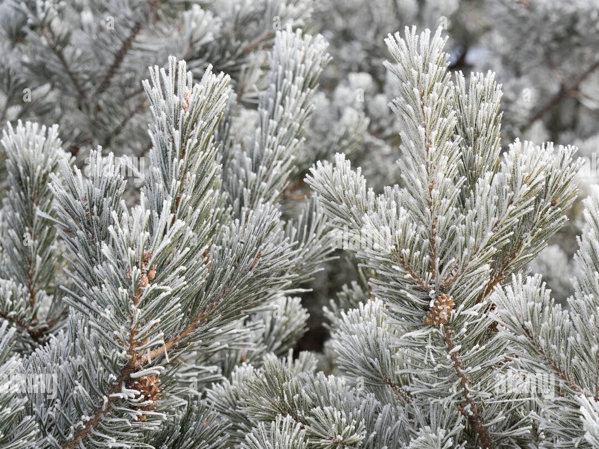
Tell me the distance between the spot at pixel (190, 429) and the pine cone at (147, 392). roughly 3.3in
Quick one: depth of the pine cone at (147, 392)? Estimated at 28.6in.
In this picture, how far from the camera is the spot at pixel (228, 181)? It's 33.8in away.
